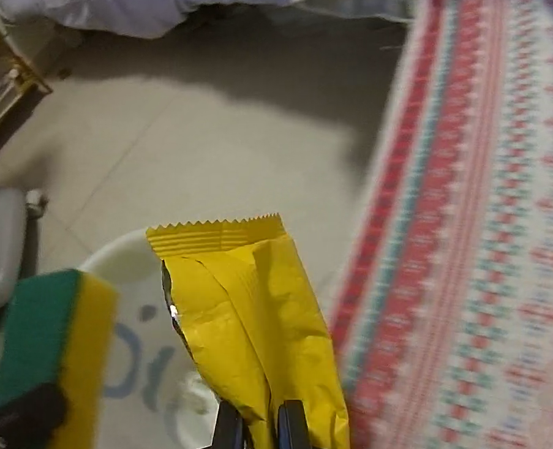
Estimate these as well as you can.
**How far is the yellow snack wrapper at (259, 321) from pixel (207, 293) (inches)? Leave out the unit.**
0.6

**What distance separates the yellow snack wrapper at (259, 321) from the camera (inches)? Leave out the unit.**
4.2

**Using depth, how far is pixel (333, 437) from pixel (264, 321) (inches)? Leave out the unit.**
1.6

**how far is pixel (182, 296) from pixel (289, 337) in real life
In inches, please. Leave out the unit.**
1.4

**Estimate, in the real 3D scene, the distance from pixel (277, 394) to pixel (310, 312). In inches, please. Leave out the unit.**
1.3

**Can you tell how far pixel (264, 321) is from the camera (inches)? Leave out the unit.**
4.3

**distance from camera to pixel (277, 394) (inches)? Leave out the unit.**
3.9

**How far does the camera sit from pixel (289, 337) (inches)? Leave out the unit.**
4.6

